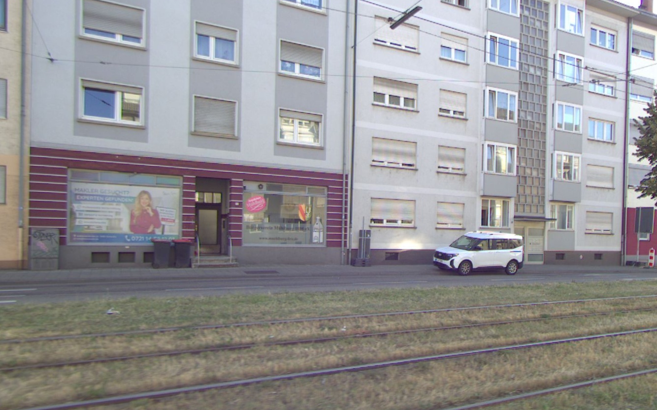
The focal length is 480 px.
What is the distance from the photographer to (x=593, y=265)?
2549 centimetres

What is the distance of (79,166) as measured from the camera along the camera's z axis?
59.7ft

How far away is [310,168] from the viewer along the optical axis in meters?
21.7

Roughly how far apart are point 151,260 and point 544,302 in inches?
551

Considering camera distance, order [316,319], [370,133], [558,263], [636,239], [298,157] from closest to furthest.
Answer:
[316,319], [298,157], [370,133], [558,263], [636,239]

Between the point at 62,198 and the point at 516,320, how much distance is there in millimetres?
16108

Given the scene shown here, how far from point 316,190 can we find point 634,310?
14.6m

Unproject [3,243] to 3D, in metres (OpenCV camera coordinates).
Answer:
(-10.77, 1.28, 17.19)

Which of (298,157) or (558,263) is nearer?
(298,157)

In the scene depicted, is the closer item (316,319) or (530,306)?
(316,319)

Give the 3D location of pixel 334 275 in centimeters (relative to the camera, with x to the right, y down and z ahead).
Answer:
(26, 261, 1852)

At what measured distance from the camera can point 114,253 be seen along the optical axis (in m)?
18.5

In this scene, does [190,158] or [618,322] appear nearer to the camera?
[618,322]

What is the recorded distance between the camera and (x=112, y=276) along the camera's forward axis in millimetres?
16484

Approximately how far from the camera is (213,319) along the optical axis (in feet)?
27.0

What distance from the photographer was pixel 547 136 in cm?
2724

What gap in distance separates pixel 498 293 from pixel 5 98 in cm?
1689

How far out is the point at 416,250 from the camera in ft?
77.8

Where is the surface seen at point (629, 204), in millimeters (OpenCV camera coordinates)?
(19572, -90, 29973)

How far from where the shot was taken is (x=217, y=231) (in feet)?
76.6

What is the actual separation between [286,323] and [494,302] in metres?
4.92

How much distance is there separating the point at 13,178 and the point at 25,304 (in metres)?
9.21

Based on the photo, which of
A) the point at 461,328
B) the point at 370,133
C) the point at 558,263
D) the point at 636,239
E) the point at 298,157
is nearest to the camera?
the point at 461,328
